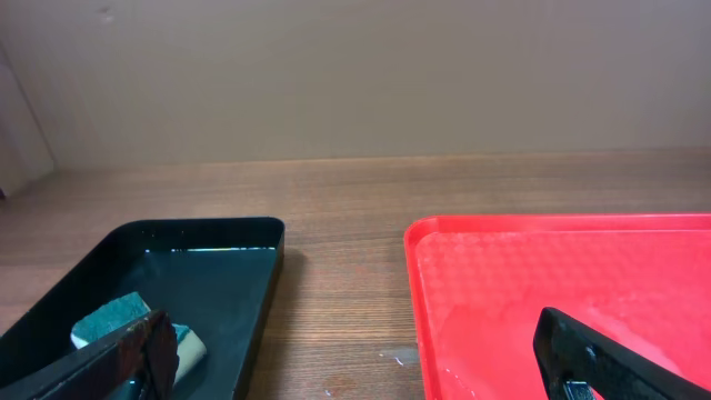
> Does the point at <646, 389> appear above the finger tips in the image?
No.
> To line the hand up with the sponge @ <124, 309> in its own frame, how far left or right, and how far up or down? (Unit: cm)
Left: 18.7 centimeters; down: 13.4 centimeters.
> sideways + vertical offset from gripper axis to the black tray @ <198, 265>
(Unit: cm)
Left: 16.7 centimeters; down: 15.5 centimeters.
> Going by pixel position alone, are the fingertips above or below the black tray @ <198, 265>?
Below.
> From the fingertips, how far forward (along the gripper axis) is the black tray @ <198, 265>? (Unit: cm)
24.1 centimeters.
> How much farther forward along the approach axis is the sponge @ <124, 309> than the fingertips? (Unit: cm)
15.0 centimeters.
